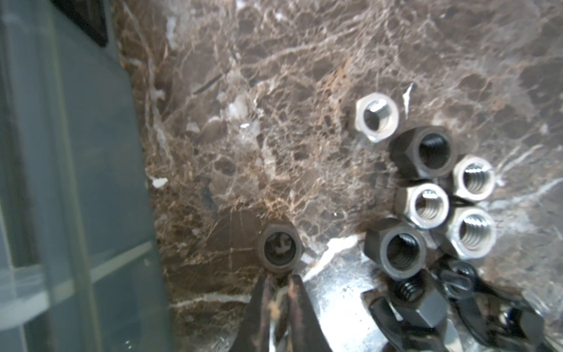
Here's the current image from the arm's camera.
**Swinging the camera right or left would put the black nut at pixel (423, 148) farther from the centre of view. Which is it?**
left

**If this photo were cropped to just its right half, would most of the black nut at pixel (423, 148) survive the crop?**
yes

